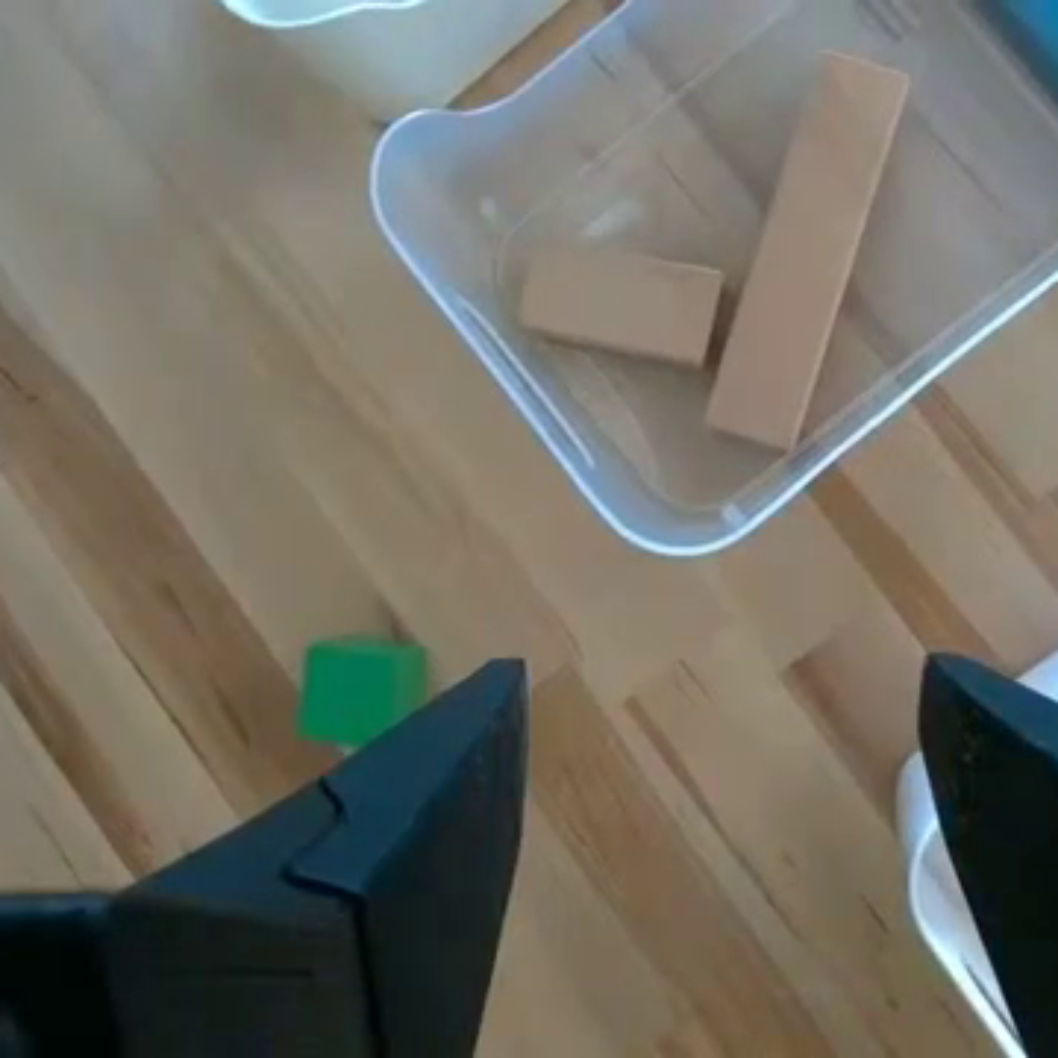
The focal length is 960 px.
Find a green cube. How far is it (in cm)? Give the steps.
Position in the image: (368, 674)
Opposite edges: (304, 692), (424, 692)
Apparent size = 424 - 304 = 120 px
Actual size ≈ 3.7 cm
Depth = focal length · actual size / apparent size = 960 · 3.7 / 120 = 29.6 cm
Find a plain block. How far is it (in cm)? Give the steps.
Position in the image: (818, 204)
Opposite edges: (747, 439), (866, 63)
Apparent size = √((866 - 747)² + (439 - 63)²) = 394 px
Actual size ≈ 12.2 cm
Depth = focal length · actual size / apparent size = 960 · 12.2 / 394 = 29.7 cm
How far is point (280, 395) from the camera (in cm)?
32.9
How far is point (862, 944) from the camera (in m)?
0.31
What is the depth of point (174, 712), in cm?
33.0
